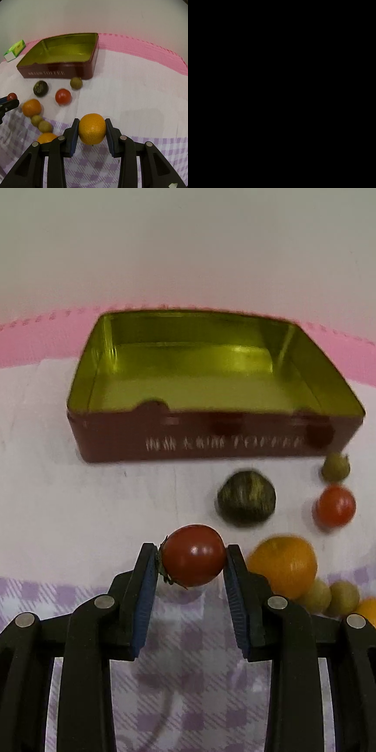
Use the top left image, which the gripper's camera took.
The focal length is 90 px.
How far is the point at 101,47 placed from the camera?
0.28 meters

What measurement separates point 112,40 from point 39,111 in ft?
1.13

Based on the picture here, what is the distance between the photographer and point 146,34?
293 millimetres

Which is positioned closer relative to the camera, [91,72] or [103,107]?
[103,107]

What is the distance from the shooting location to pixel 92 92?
18.3 cm

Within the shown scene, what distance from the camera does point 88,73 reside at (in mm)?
187

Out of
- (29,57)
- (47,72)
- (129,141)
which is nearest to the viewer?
(129,141)

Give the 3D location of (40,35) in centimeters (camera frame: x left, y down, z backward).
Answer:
(31.5, -35.6, -38.4)

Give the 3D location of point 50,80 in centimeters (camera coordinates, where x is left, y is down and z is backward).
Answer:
(11.2, -3.5, -20.7)

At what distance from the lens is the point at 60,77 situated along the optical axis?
20.2 cm

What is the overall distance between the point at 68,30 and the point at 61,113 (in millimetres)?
420

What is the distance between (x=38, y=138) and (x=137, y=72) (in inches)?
10.37

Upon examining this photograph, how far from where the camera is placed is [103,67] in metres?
0.22

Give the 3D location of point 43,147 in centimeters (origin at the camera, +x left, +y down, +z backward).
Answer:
(4.8, 5.0, -6.4)

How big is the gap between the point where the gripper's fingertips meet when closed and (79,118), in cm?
3.5

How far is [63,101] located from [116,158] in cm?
13.7

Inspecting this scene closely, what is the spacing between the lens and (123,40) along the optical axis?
12.15 inches

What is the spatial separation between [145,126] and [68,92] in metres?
0.16

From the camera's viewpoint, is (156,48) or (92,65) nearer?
(92,65)

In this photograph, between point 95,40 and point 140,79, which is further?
point 95,40

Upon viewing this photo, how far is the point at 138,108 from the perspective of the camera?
6.33 inches

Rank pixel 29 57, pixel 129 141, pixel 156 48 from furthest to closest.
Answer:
1. pixel 156 48
2. pixel 29 57
3. pixel 129 141

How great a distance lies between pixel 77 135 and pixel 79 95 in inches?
3.83

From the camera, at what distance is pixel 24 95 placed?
18.5 centimetres

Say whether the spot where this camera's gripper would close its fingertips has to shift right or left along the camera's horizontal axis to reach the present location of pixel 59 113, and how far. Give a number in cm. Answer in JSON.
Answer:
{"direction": "left", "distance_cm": 6.5}

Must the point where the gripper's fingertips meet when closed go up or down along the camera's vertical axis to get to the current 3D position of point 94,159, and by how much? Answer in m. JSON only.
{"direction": "down", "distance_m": 0.062}

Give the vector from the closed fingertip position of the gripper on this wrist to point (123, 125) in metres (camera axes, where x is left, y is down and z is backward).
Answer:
(-0.054, 0.012, -0.017)
